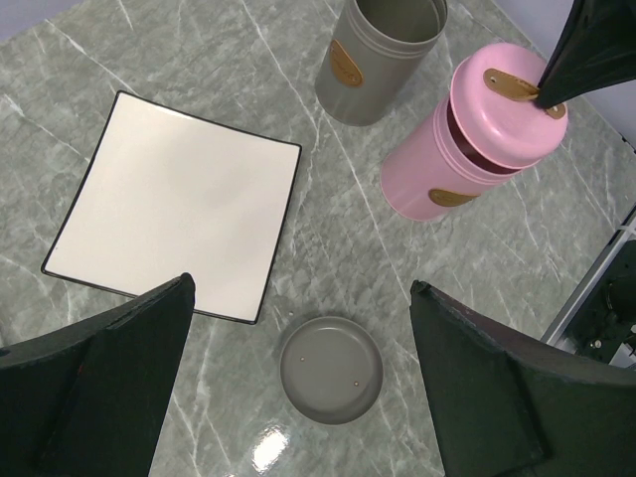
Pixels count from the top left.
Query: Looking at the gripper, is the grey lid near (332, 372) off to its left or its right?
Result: right
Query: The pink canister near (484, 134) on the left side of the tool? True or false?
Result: False
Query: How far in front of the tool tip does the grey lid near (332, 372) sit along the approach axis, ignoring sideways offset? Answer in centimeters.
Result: 7.9
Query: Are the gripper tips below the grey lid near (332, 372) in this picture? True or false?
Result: False
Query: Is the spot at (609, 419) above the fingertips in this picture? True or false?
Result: False
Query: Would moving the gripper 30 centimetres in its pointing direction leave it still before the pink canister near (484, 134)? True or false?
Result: False
